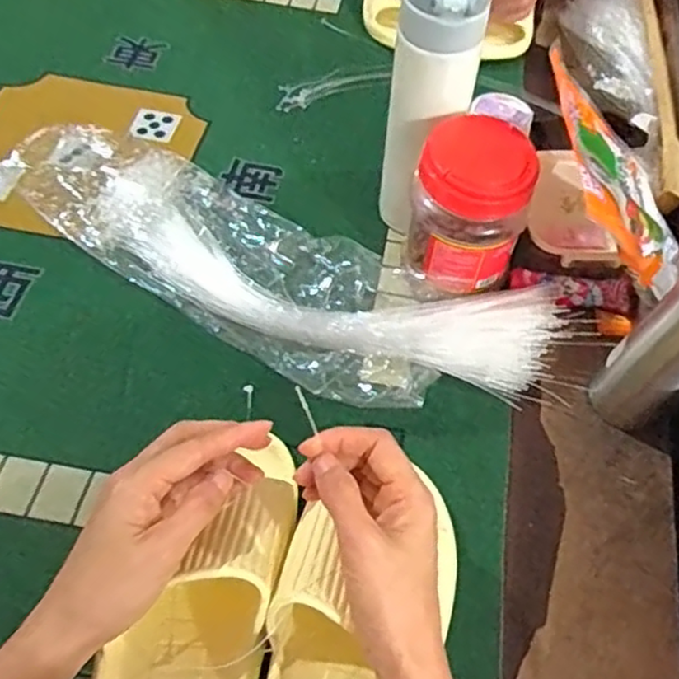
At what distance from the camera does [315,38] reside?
778 millimetres

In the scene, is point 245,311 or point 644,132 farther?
point 644,132

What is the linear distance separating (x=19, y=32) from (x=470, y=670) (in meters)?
0.88

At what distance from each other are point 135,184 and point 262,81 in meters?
0.22

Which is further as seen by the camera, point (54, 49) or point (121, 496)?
point (54, 49)

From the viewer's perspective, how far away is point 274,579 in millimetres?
383

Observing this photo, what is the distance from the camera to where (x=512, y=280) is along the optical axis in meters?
0.57

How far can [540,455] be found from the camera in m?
0.49

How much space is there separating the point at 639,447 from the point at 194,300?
37.4 centimetres

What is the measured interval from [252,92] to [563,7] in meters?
0.42

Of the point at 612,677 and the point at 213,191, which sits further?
the point at 213,191

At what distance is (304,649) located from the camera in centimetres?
39.8

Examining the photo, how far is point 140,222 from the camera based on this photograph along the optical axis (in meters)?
0.57

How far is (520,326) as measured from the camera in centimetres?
52.0

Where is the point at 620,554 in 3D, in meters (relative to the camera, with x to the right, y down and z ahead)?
(0.201, 0.153, 0.459)

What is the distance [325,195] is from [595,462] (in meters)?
0.35

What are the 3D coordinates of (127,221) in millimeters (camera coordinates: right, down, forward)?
(-177, -99, 569)

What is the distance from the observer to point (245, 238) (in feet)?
1.89

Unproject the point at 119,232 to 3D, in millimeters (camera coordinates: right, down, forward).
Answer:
(-185, -89, 570)

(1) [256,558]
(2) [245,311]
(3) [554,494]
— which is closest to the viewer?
(1) [256,558]

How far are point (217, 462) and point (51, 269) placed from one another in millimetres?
271

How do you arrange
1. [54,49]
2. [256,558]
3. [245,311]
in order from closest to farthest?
[256,558]
[245,311]
[54,49]

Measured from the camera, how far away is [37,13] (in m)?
0.87
